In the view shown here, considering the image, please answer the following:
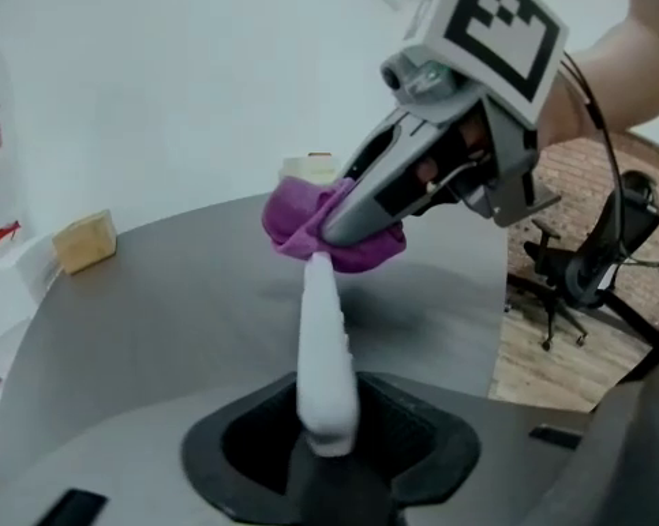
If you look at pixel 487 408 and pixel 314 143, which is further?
pixel 314 143

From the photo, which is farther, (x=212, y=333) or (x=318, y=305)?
(x=212, y=333)

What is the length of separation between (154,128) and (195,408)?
2.376 feet

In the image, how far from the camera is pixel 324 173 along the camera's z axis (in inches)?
29.90

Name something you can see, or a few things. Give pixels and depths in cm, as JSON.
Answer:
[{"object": "remote control", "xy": [325, 352], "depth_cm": 8.9}]

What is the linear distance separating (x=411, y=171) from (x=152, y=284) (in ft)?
0.958

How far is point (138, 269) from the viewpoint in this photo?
0.241 meters

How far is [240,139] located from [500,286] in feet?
2.668

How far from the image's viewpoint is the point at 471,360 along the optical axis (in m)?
0.116

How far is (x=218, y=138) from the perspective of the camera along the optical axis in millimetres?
580

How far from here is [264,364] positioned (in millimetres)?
120

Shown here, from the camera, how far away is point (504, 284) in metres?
0.195

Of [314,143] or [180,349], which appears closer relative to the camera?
[180,349]

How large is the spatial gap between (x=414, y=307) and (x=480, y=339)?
0.060 metres

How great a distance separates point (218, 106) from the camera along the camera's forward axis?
1.767 ft

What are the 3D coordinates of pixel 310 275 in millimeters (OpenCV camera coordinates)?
(-12, 8, 129)

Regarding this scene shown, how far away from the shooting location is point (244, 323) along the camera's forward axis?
0.504ft

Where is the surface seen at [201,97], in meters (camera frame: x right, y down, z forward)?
(-0.395, -0.529, 0.486)
